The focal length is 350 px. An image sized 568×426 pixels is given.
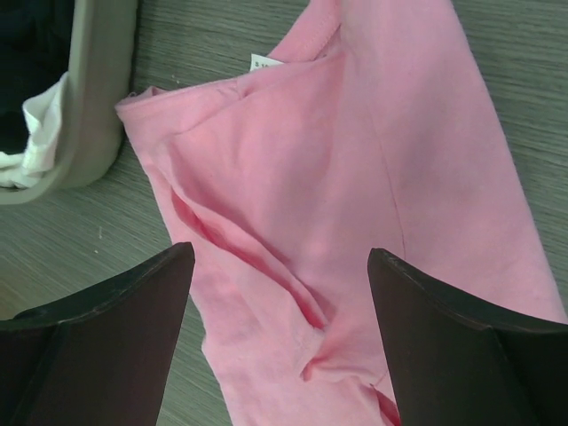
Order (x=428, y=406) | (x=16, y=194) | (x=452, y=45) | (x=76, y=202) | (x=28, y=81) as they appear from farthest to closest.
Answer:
(x=76, y=202) → (x=16, y=194) → (x=28, y=81) → (x=452, y=45) → (x=428, y=406)

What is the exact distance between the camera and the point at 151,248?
0.900ft

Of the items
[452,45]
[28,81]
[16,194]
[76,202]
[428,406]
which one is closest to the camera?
[428,406]

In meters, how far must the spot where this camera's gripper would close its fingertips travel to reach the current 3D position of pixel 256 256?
0.08

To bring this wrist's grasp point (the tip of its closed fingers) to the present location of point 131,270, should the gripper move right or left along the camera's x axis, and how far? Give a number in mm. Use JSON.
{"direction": "left", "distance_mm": 45}

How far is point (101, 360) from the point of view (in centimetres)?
7.7

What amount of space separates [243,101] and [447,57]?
11.9 cm

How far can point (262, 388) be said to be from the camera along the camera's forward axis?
24.1cm

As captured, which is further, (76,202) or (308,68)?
(76,202)

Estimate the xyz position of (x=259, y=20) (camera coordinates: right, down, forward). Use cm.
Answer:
(-1.7, -13.0, 23.4)

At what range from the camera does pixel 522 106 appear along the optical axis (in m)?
0.18

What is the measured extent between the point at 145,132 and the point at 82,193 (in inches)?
3.71

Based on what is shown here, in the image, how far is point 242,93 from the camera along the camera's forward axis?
0.755 ft

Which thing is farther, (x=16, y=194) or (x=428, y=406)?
(x=16, y=194)

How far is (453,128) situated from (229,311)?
18.4cm

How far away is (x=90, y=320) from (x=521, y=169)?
20.3 centimetres

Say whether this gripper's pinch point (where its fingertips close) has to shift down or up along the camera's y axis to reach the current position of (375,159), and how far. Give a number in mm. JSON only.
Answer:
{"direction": "up", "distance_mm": 48}

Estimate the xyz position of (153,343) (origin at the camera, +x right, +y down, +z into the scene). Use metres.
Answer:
(-0.041, 0.041, 0.107)

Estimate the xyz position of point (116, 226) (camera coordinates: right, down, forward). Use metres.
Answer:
(-0.140, 0.012, 0.287)

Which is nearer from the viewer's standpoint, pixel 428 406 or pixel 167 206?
pixel 428 406

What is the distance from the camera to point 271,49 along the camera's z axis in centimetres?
23.2

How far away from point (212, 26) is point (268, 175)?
4.62 inches

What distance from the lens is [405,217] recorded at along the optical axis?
0.19m

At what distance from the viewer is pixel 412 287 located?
3.90 inches

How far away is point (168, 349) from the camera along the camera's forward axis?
12.0cm

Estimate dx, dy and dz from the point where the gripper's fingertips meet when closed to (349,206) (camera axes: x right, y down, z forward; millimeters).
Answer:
(42, -22, 62)

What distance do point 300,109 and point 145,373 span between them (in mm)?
171
